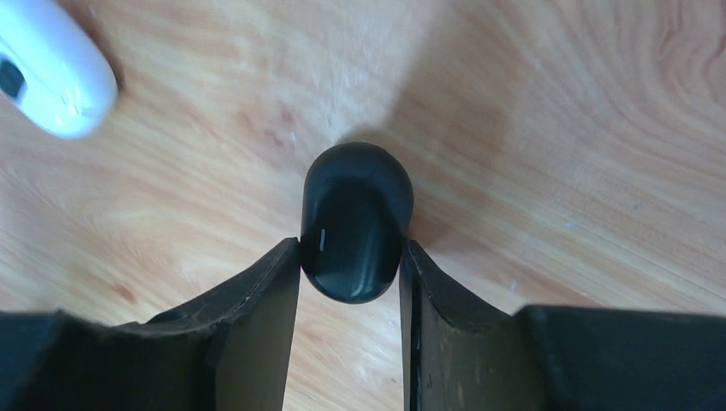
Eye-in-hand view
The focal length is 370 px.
- Let me know the depth of the black charging case at pixel (355,200).
(A) 6 centimetres (B) 12 centimetres
- B
- Let me know the depth of the surface at (537,271).
(A) 25 centimetres (B) 14 centimetres
- B
- Let me know the depth of the surface at (714,207).
(A) 11 centimetres (B) 6 centimetres
- A
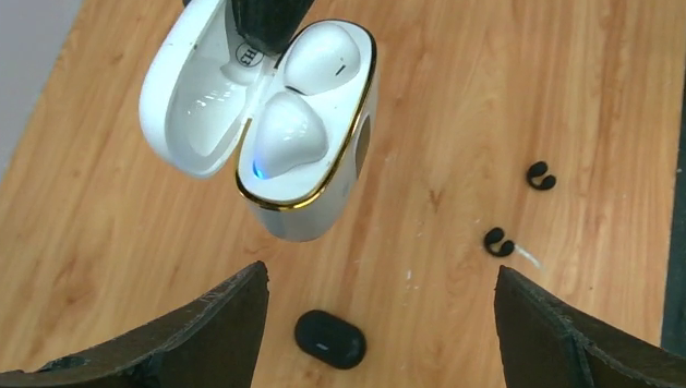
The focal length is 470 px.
- Let me know the depth of the black charging case at pixel (329,338).
(A) 40 centimetres (B) 91 centimetres (C) 60 centimetres
- A
- Let me know the depth of the white charging case at pixel (328,201).
(A) 10 centimetres (B) 19 centimetres
- A
- Let me know the depth of the table at pixel (568,64).
(A) 26 centimetres (B) 45 centimetres
- B
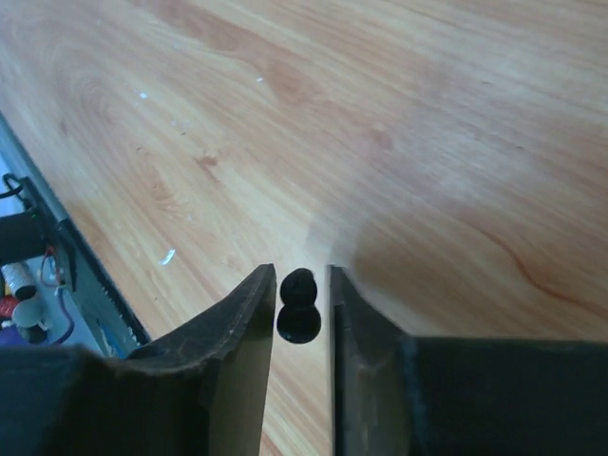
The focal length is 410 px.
- Let me know the depth of the surface at (394,180).
(A) 13 centimetres (B) 6 centimetres
- A
- Let me know the depth of the black earbud at pixel (298,321).
(A) 25 centimetres (B) 7 centimetres (C) 14 centimetres (D) 48 centimetres
- C
- Let me know the depth of the surface at (175,264).
(A) 41 centimetres (B) 28 centimetres (C) 19 centimetres (D) 12 centimetres
- B
